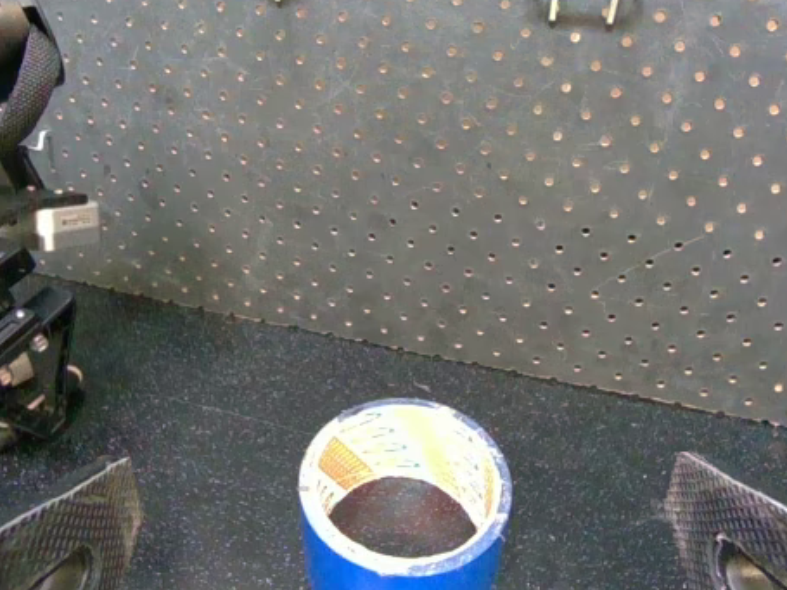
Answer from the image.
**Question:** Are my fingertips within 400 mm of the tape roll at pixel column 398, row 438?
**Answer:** Yep.

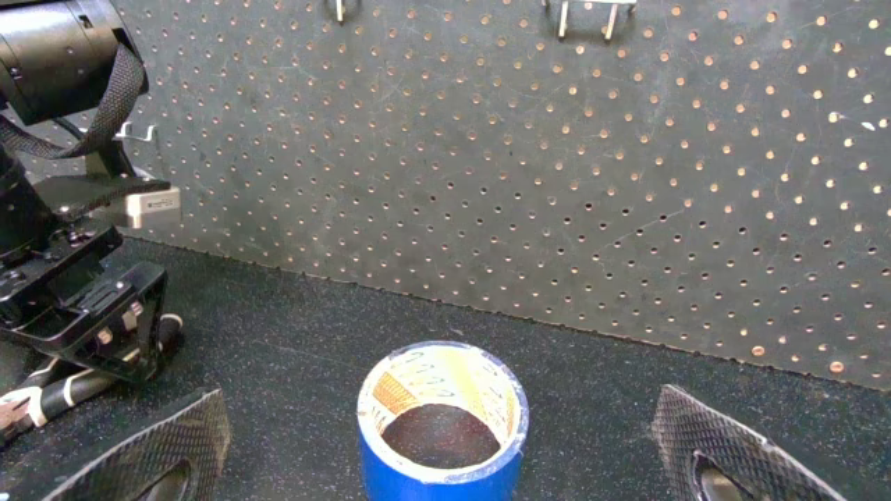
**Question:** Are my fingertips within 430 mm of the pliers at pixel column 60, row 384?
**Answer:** Yep.

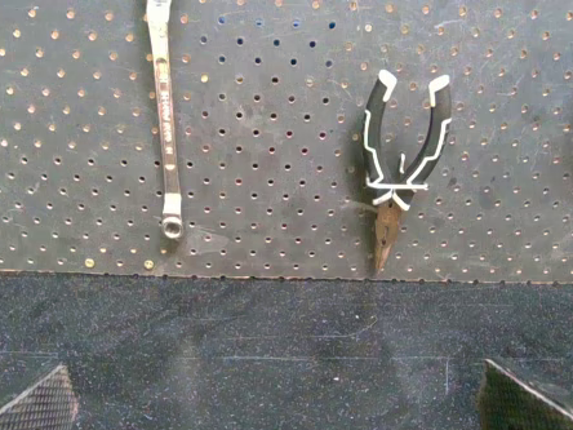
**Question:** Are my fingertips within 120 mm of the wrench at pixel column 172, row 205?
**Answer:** Nope.

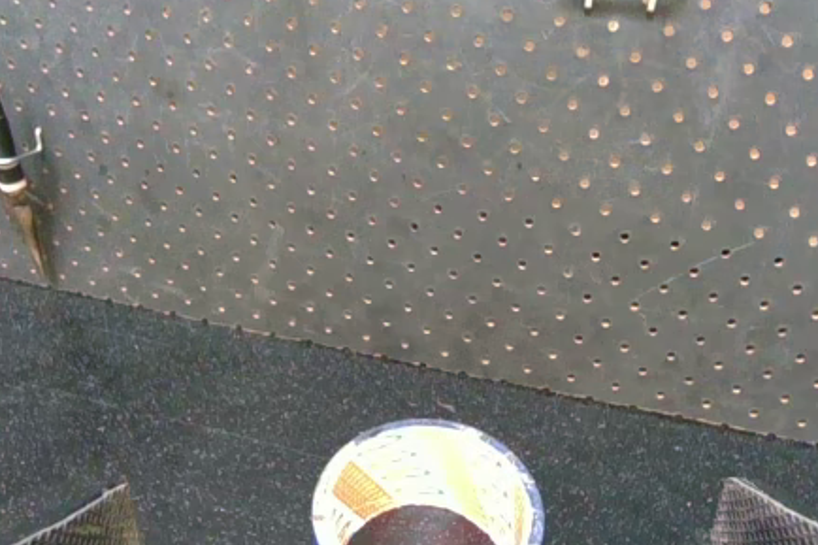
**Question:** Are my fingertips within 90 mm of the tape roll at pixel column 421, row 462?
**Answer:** Nope.

